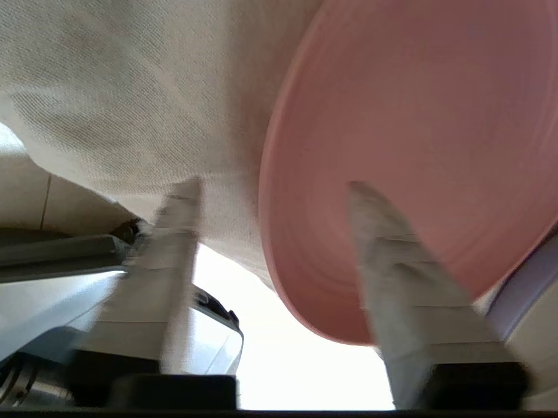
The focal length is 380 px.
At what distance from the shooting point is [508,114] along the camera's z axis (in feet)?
0.683

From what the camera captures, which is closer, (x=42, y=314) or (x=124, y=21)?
(x=124, y=21)

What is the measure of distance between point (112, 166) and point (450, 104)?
0.159 m

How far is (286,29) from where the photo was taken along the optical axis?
0.401 ft

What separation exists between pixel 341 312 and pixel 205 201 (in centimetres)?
9.0

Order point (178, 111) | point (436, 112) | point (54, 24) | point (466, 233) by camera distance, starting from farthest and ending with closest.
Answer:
1. point (466, 233)
2. point (436, 112)
3. point (178, 111)
4. point (54, 24)

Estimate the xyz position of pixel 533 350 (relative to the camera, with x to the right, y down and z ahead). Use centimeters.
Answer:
(23.7, 13.2, 36.9)

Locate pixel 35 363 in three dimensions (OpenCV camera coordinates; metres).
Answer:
(-0.328, 0.209, 0.470)

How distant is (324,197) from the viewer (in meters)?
0.177

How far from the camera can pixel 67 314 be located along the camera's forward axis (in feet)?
1.299

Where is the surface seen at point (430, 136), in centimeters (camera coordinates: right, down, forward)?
(7.6, -3.7, 19.7)

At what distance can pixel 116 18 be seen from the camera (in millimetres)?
104

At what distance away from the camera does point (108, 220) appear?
0.647m

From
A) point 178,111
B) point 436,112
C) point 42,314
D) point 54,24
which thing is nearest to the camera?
point 54,24

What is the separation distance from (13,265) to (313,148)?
1.243 feet

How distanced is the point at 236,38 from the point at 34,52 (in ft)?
0.197

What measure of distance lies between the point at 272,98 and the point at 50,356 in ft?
1.446

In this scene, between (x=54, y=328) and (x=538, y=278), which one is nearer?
(x=538, y=278)

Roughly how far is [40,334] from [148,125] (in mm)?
382

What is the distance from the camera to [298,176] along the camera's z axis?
0.525 ft

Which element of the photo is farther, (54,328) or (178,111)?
(54,328)

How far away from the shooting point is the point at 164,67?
0.118 m

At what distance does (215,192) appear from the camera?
0.480 feet
